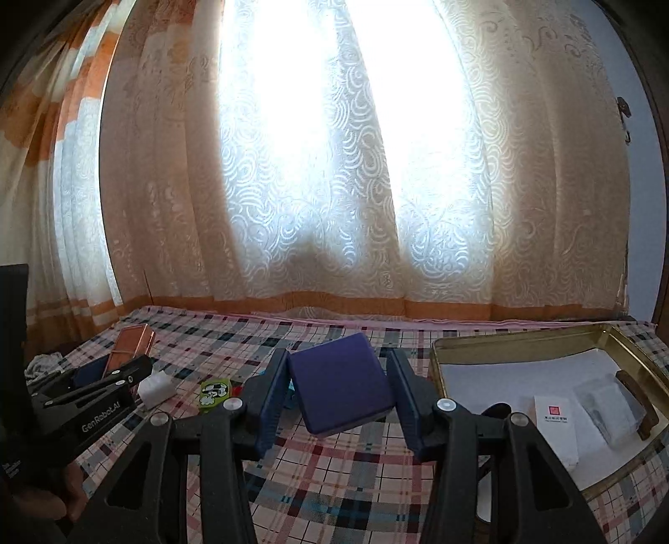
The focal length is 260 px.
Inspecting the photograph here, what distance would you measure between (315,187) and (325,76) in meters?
0.177

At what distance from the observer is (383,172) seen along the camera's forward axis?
313 millimetres

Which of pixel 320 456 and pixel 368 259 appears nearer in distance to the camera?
pixel 320 456

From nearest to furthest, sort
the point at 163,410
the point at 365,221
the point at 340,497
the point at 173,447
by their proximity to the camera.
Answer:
the point at 173,447 < the point at 340,497 < the point at 163,410 < the point at 365,221

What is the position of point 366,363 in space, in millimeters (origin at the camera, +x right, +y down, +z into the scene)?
(12, 31, 104)

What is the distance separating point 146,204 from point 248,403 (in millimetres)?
556

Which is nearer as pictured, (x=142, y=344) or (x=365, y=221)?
(x=142, y=344)

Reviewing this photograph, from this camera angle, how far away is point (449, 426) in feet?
0.214

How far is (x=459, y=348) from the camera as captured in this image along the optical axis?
9.64 inches

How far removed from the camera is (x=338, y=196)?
348 mm

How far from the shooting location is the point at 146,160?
0.376 meters

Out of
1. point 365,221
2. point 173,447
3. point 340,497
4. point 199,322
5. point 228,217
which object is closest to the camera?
point 173,447

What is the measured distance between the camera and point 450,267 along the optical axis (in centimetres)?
34.4

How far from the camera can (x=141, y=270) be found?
0.490 metres

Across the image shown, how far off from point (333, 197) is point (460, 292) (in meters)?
0.233

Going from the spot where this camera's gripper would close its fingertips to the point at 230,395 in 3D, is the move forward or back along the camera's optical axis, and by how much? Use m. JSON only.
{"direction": "forward", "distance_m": 0.086}

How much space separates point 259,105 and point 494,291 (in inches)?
18.48

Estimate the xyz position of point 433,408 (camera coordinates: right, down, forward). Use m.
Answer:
(0.032, 0.039, 0.074)

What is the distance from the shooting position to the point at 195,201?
1.251 ft

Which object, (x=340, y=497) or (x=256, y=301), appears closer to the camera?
(x=340, y=497)

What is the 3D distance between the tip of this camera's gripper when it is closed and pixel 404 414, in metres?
0.052

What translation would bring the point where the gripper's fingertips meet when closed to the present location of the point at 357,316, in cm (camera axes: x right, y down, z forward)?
(3.0, 0.7, 27.8)

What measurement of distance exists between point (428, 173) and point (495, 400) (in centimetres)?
28.3

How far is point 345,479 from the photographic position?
0.511ft

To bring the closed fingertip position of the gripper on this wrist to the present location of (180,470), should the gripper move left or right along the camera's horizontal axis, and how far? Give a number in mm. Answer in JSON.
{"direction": "left", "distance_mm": 50}

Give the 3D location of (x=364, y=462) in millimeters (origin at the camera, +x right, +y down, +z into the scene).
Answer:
(22, 138, 170)

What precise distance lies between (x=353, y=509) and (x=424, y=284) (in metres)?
0.312
